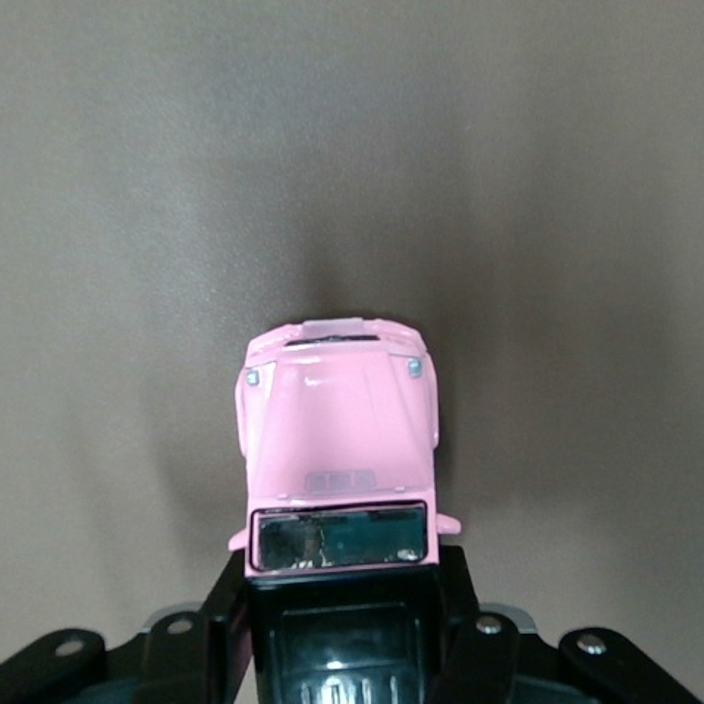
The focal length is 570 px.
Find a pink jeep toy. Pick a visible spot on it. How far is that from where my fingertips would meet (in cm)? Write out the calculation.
Where the fingertips would meet: at (348, 573), depth ≈ 16.4 cm
Pink jeep toy: at (336, 395), depth ≈ 13.4 cm
Ahead = object depth - fingertip depth = 13.4 - 16.4 = -3.0 cm
Right of the fingertips ≈ -0.1 cm
Down from the fingertips ≈ -5.4 cm
Total distance = sqrt(ahead^2 + right^2 + down^2) = sqrt((-3.0)^2 + (-0.1)^2 + (-5.4)^2) = 6.2 cm
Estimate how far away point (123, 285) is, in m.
0.15
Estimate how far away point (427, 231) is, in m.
0.16
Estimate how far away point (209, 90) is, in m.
0.15
